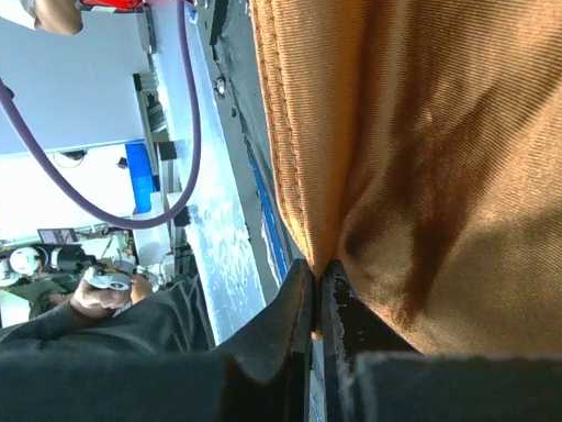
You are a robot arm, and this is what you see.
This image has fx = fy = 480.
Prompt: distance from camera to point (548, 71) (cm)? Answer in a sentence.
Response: From the viewpoint of this photo, point (548, 71) is 7.8 centimetres away.

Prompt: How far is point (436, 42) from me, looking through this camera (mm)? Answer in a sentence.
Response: Along the camera's viewing axis, point (436, 42) is 105 millimetres out.

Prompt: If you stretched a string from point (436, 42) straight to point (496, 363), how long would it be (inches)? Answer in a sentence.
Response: Between point (436, 42) and point (496, 363), the distance is 3.5 inches.

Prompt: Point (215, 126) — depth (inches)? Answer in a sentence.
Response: Looking through the camera, point (215, 126) is about 15.0 inches away.

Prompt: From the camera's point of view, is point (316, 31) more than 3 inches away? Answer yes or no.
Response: yes

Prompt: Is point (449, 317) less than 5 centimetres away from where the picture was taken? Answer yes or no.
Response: no

